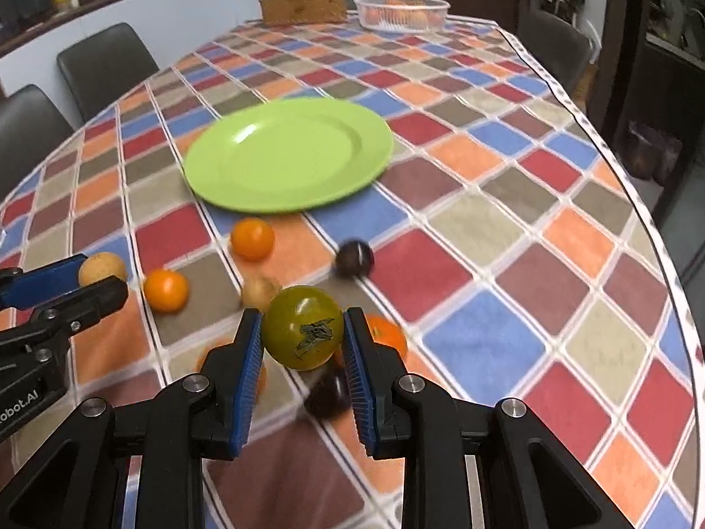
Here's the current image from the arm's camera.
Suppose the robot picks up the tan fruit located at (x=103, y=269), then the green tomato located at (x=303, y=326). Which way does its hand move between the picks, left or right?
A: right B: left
A
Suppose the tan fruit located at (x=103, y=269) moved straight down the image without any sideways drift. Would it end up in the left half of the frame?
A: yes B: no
A
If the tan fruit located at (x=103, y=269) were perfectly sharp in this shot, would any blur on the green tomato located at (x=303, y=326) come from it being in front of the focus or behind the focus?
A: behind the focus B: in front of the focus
B
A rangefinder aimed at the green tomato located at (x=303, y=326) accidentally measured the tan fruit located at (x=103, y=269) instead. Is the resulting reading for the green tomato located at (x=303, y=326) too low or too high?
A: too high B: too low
A
